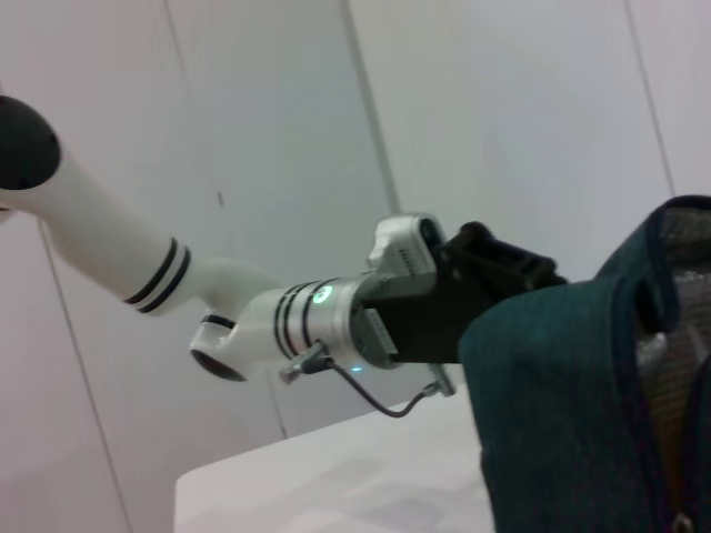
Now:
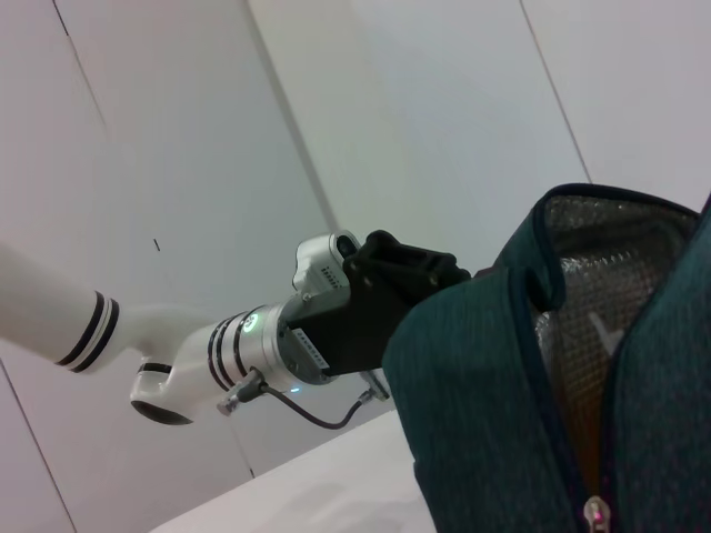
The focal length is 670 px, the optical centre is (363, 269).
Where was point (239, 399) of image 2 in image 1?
[302, 370]
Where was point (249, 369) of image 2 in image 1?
[315, 340]
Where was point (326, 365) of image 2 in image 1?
[394, 350]
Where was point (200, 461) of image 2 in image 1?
[235, 409]
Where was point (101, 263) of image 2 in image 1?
[166, 204]
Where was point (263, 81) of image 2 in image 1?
[348, 43]
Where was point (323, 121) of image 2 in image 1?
[403, 92]
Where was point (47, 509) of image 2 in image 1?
[85, 432]
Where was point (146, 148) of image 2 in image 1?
[223, 96]
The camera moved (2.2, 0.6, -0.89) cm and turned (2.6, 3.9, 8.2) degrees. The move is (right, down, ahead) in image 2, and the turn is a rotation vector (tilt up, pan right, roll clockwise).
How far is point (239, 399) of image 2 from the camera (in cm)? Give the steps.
Match in image 1: (302, 370)
Lens distortion: small
Corrected for the turn = (302, 370) rotated by (-2.6, -3.9, -8.2) degrees = (273, 413)
Parallax in x = 273 - 239 = 34 px
Pixels from centre = 273 - 363 = -90 px
Depth = (focal length * move right - pixels from centre * move ahead) / parallax = (670 * 2.2 - (-90) * (-0.89)) / 34 = (1474 - 80.1) / 34 = 1393.9 / 34 = 41.0 cm
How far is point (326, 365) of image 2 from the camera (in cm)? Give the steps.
Match in image 1: (394, 350)
Lens distortion: small
Corrected for the turn = (394, 350) rotated by (-2.6, -3.9, -8.2) degrees = (362, 379)
Parallax in x = 362 - 326 = 36 px
Pixels from centre = 362 - 363 = -1 px
Depth = (focal length * move right - pixels from centre * move ahead) / parallax = (670 * 2.2 - (-1) * (-0.89)) / 36 = (1474 - 0.89) / 36 = 1473.11 / 36 = 40.9 cm
